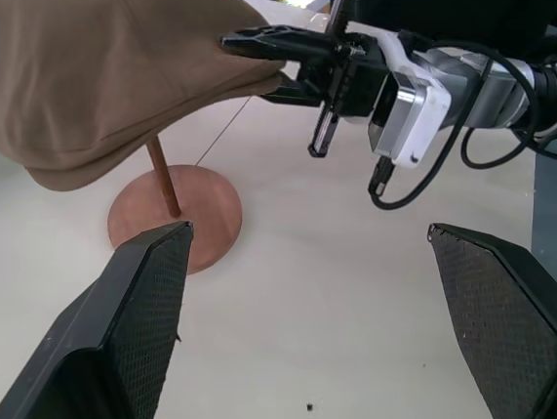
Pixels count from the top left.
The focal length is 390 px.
> How far back from the lens is the spot at (189, 62)? I need it in meters. Format: JSON
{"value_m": 0.221}
> Where in the image do you see the hat stand, and how far from the camera (in meters)? Format: JSON
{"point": [164, 179], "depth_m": 0.354}
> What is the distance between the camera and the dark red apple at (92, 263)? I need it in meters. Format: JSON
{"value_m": null}
> Quick sanity check: the spot at (143, 60) more than 0.09 m out from the camera? Format: JSON
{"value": true}
